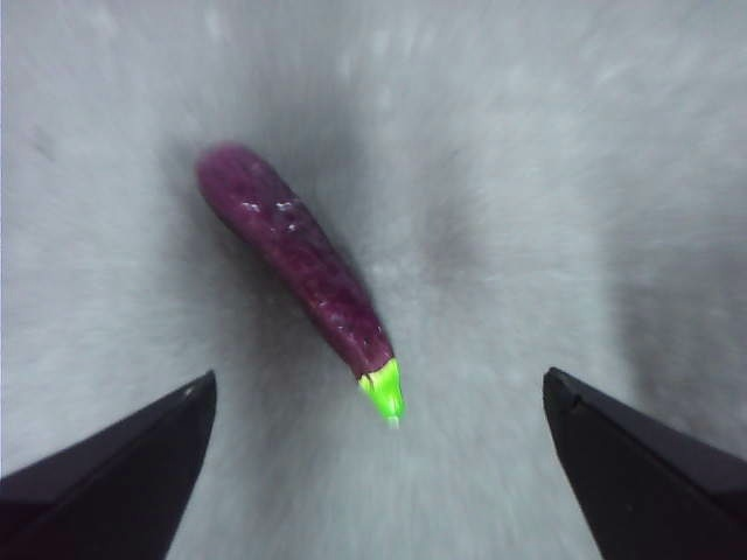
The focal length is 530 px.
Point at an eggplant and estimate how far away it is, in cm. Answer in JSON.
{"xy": [245, 191], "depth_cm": 28.3}
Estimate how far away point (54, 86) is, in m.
0.319
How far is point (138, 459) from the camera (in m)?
0.095
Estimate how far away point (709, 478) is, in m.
0.081
